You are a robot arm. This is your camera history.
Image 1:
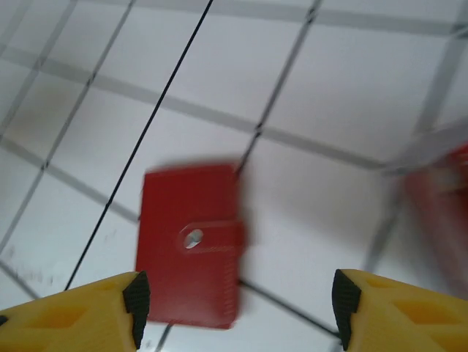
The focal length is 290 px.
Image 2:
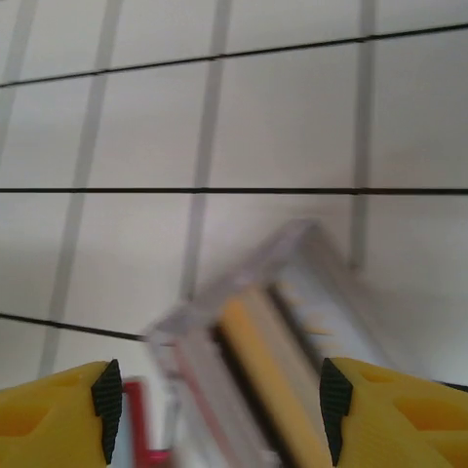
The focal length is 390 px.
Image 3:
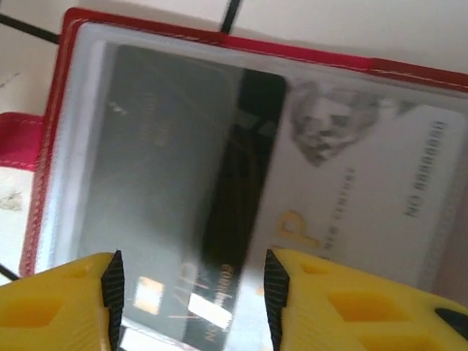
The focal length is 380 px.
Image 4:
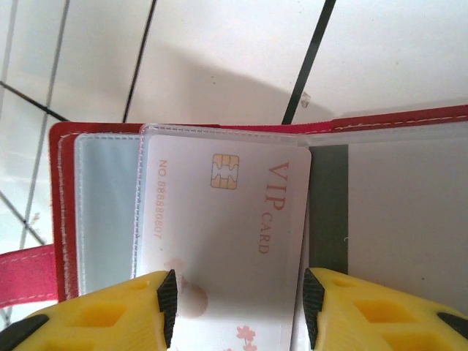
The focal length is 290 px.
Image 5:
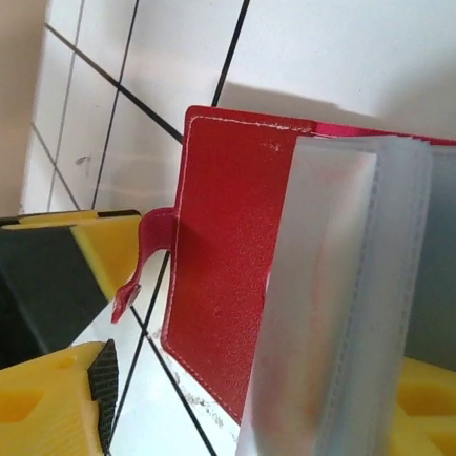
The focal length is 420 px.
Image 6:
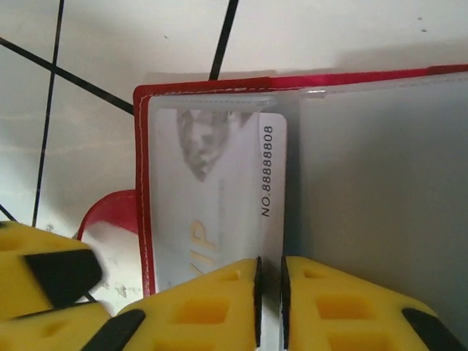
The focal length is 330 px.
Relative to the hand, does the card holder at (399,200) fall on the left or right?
right
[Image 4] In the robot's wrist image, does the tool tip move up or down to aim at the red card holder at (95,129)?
up
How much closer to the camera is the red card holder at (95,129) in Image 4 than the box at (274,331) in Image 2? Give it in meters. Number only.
0.06
